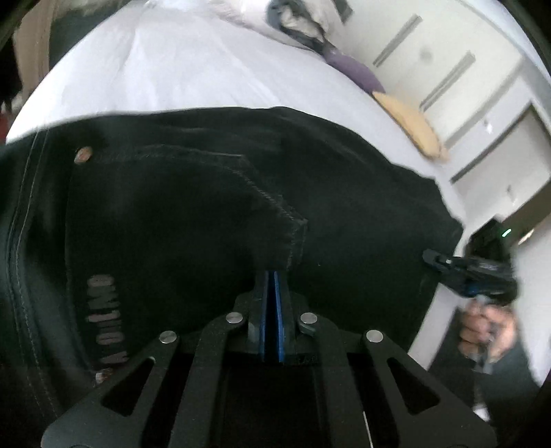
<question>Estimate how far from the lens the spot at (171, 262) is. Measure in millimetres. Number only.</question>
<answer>120</answer>
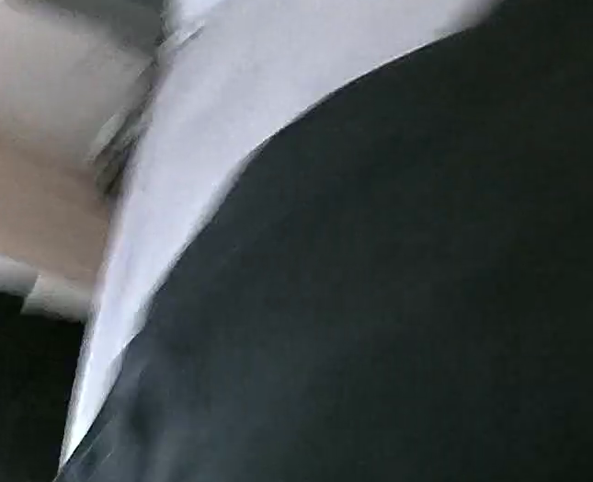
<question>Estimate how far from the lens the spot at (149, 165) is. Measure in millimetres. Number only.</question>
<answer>886</answer>
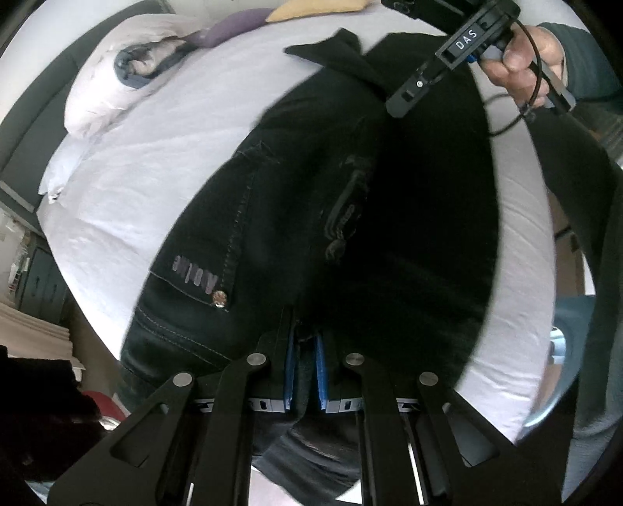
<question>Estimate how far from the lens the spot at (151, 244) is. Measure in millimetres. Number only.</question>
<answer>335</answer>
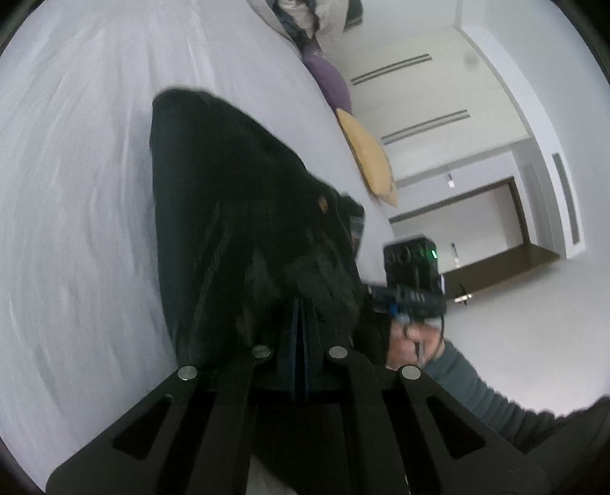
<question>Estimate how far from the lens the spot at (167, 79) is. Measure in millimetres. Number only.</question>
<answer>118</answer>
